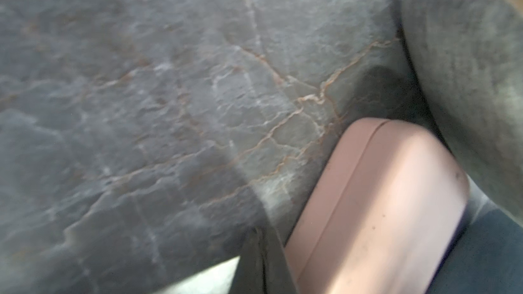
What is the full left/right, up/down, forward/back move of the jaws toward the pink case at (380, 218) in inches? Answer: right 1.8 in, then up 0.8 in, then back 0.2 in
